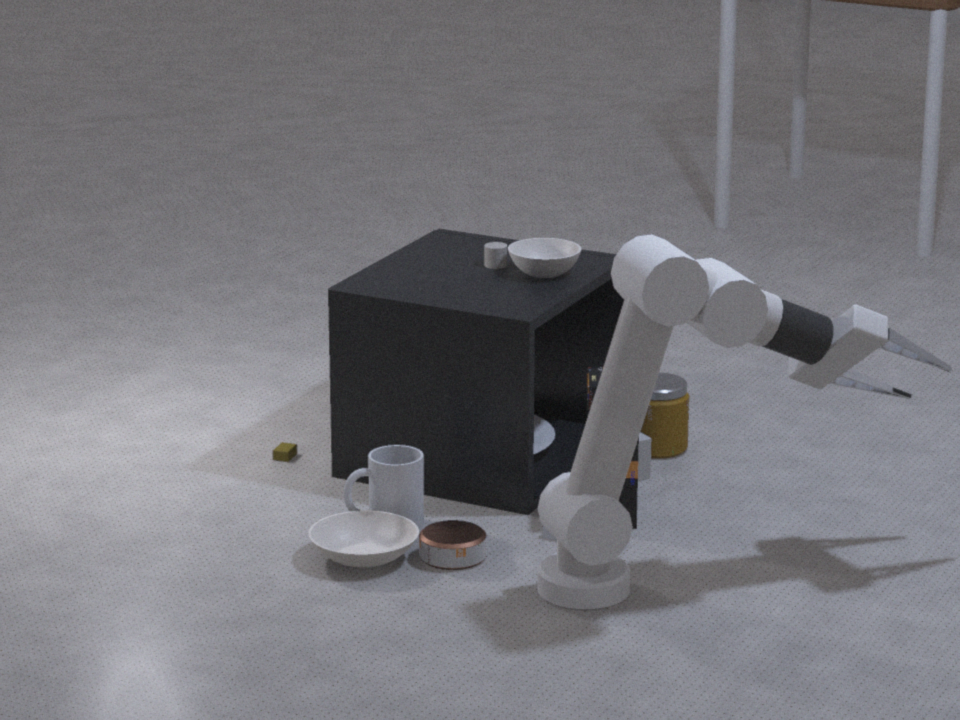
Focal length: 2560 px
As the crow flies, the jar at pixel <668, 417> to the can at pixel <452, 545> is 0.48 m.
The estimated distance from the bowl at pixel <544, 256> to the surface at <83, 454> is 0.70 m.
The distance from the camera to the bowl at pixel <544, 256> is 3.50 m.
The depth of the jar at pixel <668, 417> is 3.53 m.
